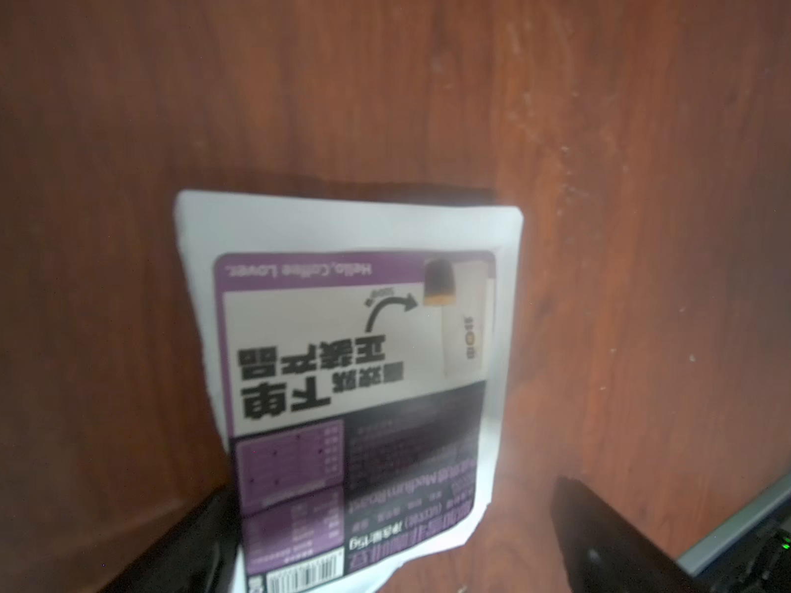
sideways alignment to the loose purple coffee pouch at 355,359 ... left by 1.3 cm
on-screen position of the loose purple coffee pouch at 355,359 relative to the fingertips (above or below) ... above
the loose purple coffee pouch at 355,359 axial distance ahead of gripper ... 1.2 cm
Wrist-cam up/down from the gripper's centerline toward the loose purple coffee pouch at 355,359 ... up
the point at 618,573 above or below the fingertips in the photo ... below
